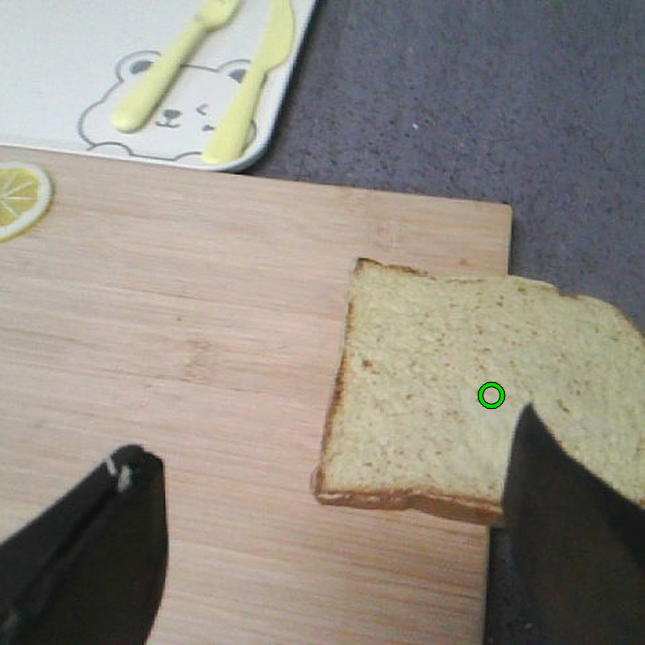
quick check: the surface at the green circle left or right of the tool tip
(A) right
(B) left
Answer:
A
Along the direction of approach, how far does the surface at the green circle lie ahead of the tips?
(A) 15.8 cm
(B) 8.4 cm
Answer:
A
